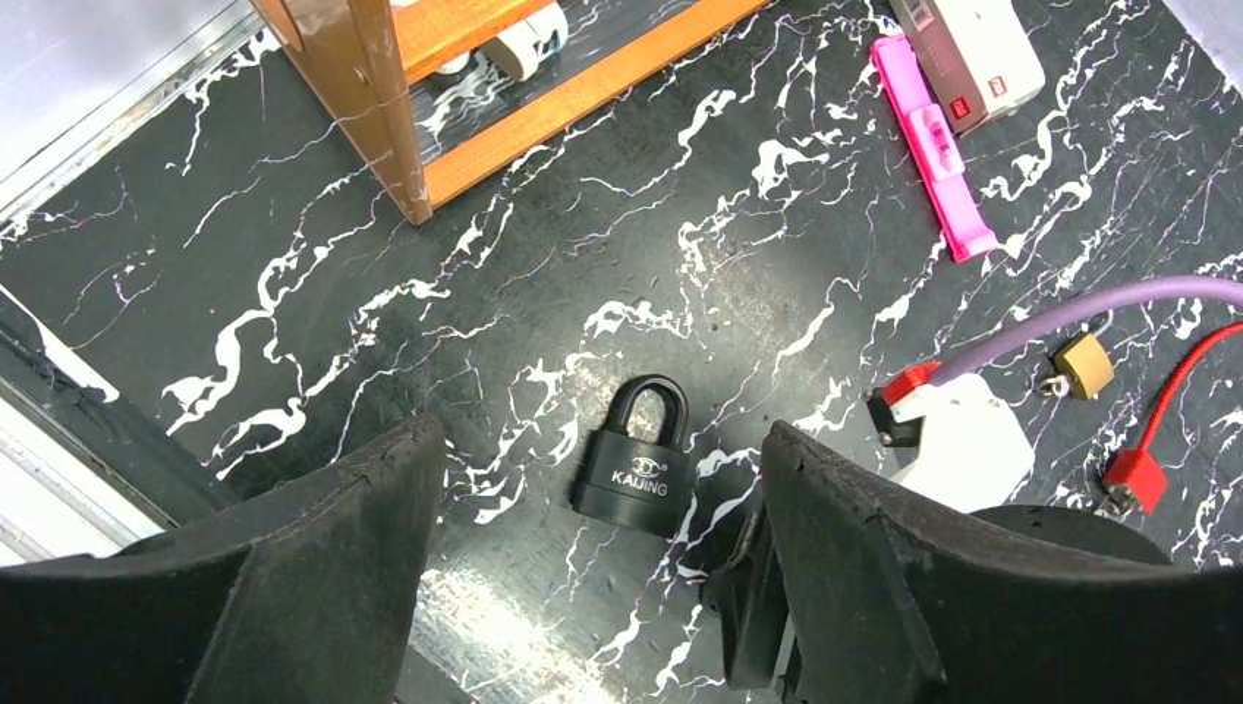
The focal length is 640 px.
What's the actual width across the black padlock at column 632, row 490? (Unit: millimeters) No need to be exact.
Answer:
56mm.
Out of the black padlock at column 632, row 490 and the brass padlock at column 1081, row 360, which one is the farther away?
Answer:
The brass padlock.
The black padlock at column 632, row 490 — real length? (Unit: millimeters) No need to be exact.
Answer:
86mm.
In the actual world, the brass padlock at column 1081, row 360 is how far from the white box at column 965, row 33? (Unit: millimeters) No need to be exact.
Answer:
233mm.
